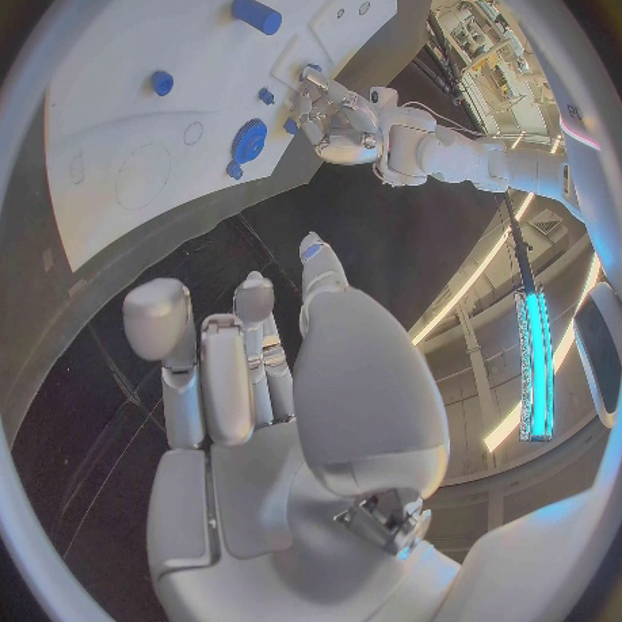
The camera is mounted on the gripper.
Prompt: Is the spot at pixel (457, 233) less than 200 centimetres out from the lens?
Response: yes

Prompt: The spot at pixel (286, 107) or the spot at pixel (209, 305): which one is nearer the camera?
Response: the spot at pixel (286, 107)

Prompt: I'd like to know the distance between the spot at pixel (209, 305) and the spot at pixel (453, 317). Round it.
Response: about 289 centimetres

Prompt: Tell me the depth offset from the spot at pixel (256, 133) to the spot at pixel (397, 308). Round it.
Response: about 90 centimetres

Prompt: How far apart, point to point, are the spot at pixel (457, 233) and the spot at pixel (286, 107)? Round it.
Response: about 122 centimetres

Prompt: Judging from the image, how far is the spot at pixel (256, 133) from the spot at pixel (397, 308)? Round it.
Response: about 111 centimetres

